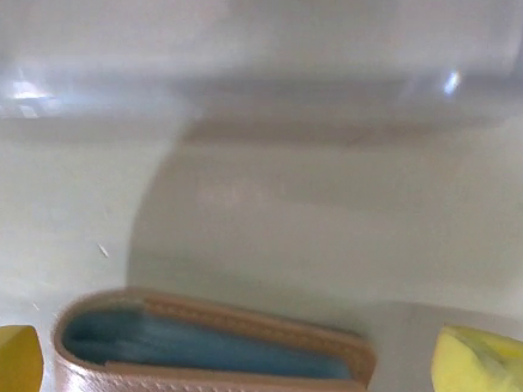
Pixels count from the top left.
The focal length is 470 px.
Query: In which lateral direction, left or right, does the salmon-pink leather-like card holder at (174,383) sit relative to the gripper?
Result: Left.
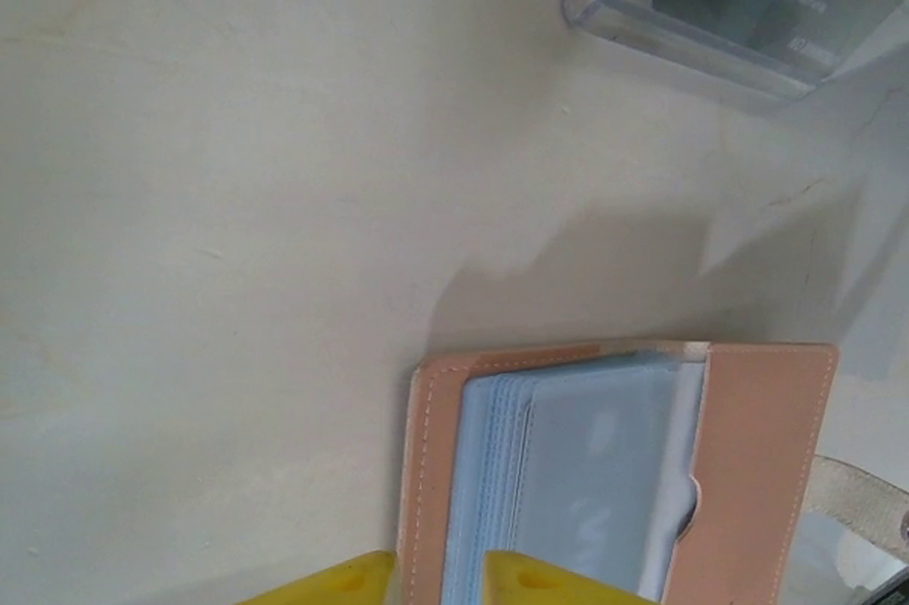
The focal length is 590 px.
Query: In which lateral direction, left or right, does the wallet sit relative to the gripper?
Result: Right.
